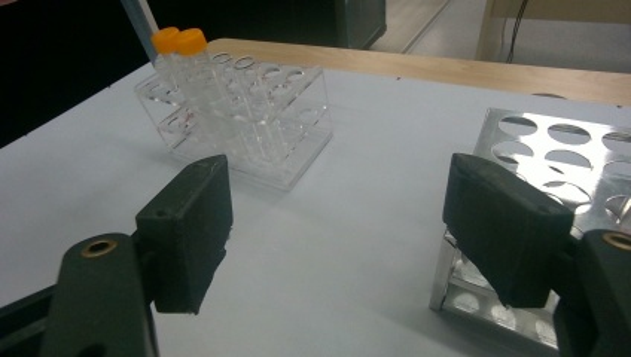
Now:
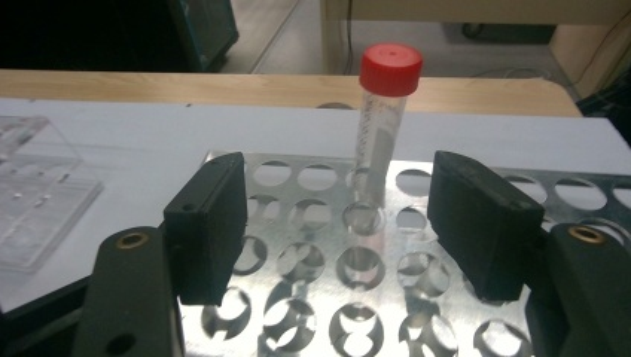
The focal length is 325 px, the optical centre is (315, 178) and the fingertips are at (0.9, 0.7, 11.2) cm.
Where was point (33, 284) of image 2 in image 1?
[289, 200]
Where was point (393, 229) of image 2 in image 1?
out of view
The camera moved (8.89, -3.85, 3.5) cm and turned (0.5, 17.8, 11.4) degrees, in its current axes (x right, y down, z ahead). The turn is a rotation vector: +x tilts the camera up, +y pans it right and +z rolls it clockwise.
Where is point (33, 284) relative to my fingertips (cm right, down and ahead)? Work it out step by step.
Match in image 1: (289, 200)
Lens distortion: small
With the camera's turn undone = (289, 200) rotated by (-0.5, -17.8, -11.4) degrees = (188, 220)
Shift in x = 188 - 33 = 155 px
Pixels from centre = 188 - 315 = -127 px
Depth = (focal length × move right - pixels from centre × move ahead) / shift = (325 × 8.89 - (-127) × 3.5) / 155 = (2889.25 - (-444.5)) / 155 = 3333.75 / 155 = 21.5 cm
Right of the camera ≈ -18.8 cm
Down from the camera ≈ 7.1 cm
Offset = (right, down, depth) - fingertips = (-18.8, 7.1, 21.5) - (0.9, 0.7, 11.2) = (-19.7, 6.4, 10.3) cm
Between the fingers? no
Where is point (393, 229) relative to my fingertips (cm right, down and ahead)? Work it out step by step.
Match in image 1: out of view, so can't triangulate
Depth ≈ 13.5 cm
Right of the camera = (x - centre x) × depth / focal length = (393 - 315) × 13.5 / 325 = 3.2 cm
Down from the camera = (y - centre y) × depth / focal length = (229 - 178) × 13.5 / 325 = 2.1 cm
Offset = (right, down, depth) - fingertips = (3.2, 2.1, 13.5) - (0.9, 0.7, 11.2) = (2.3, 1.4, 2.3) cm
Between the fingers? no
